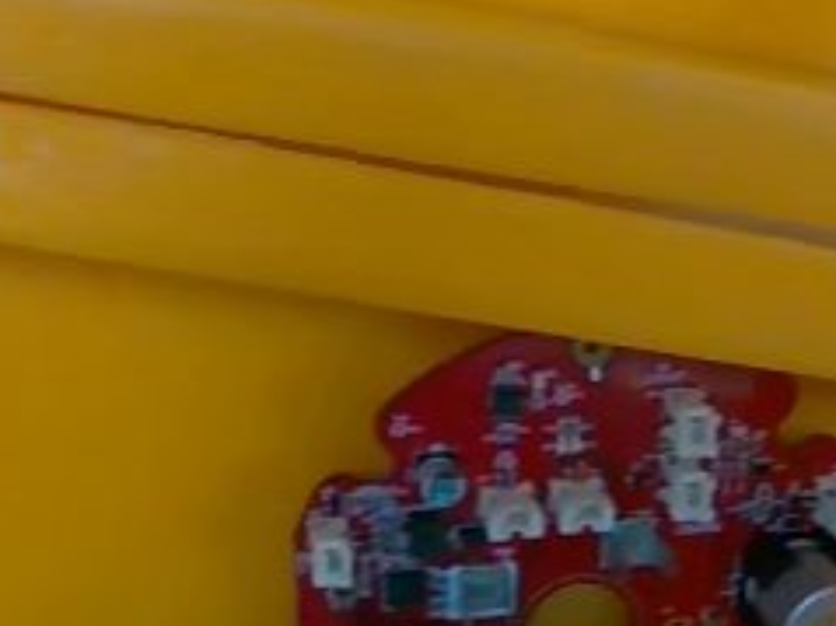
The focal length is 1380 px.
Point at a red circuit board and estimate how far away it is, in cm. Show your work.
Pixel: (466, 452)
Opposite edges: (295, 538), (744, 610)
Apparent span = sqrt((744 - 295)**2 + (610 - 538)**2) = 455 px
Real span ~ 7.5 cm
Depth = focal length * real span / apparent span = 1380 * 7.5 / 455 = 22.7 cm
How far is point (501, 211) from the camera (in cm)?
14.9
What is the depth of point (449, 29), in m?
0.14
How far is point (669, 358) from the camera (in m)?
0.21
